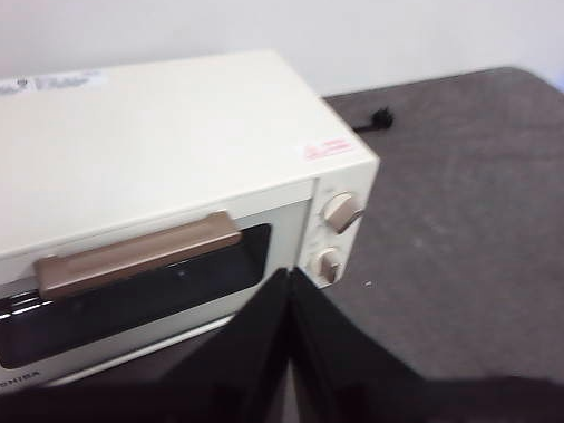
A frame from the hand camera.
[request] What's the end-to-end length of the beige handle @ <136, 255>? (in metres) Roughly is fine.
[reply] roughly 0.13 metres
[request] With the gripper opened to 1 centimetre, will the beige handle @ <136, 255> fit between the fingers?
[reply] no
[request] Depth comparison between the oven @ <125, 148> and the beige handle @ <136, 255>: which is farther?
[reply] the oven
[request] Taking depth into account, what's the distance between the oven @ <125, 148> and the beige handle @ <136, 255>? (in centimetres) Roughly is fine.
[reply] roughly 10 centimetres
